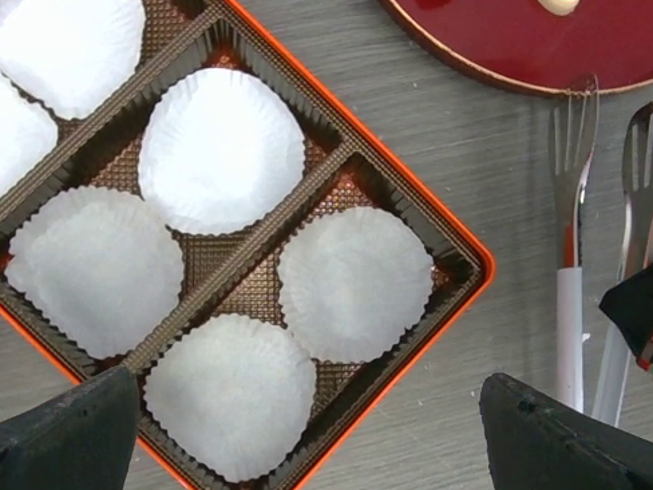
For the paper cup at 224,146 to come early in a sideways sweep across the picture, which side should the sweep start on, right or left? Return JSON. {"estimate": "left"}
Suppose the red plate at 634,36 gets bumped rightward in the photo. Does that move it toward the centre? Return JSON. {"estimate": "no"}
